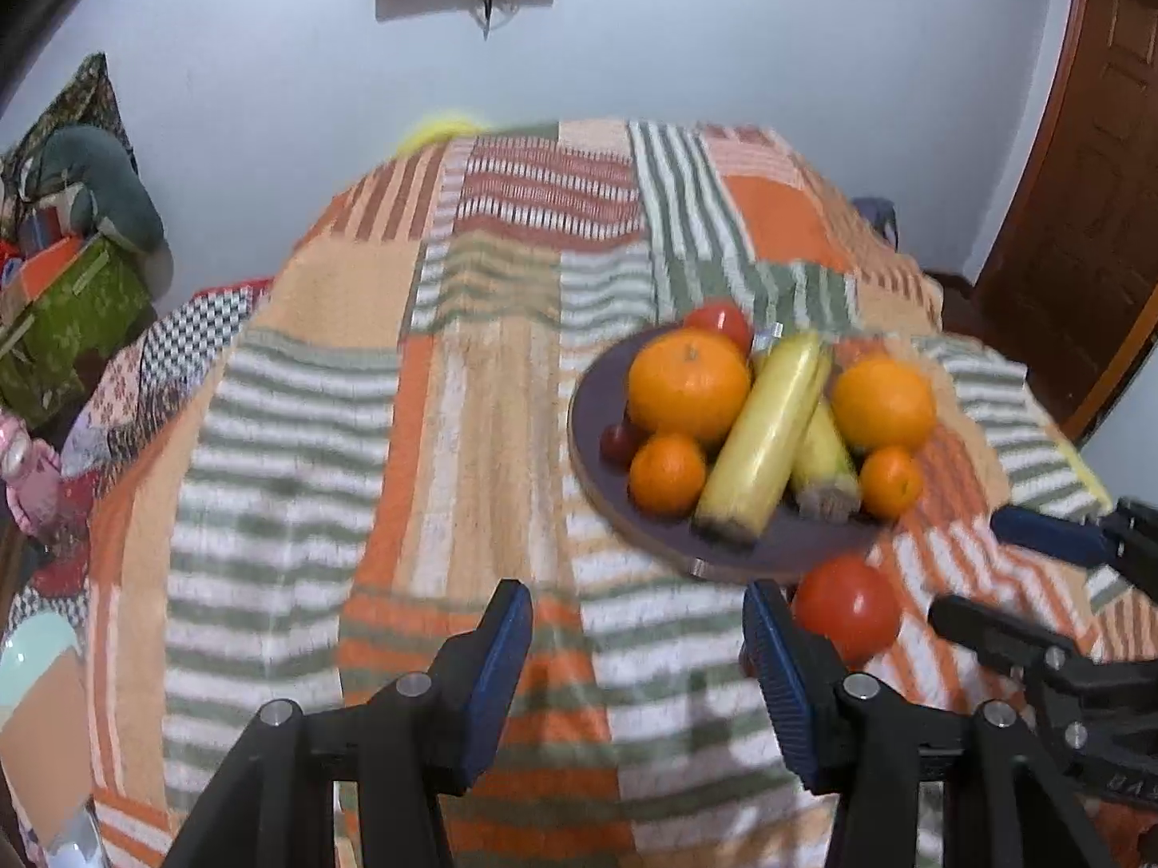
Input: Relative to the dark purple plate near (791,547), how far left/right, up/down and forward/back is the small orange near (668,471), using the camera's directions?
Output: 6.2 centimetres left / 3.8 centimetres up / 0.9 centimetres back.
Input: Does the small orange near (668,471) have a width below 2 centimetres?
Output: No.
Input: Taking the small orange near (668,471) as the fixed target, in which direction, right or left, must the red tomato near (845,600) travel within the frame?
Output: Left.
